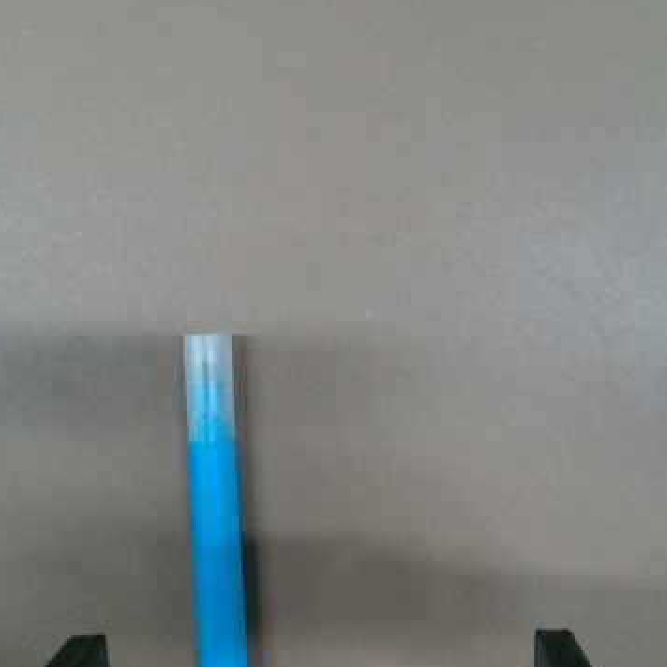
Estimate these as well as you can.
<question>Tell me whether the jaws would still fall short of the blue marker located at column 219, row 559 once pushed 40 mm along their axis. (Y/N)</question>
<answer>Y</answer>
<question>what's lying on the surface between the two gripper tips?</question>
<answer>a blue marker-like stick</answer>
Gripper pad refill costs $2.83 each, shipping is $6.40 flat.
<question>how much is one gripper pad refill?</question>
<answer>One gripper pad refill costs $2.83.</answer>
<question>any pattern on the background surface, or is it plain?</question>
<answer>plain, just shadows and a slight sheen</answer>
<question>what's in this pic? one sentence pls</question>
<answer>A blue marker-like stick with a translucent end lies on a grayish-brown surface, with two dark gripper tips at the bottom edge.</answer>
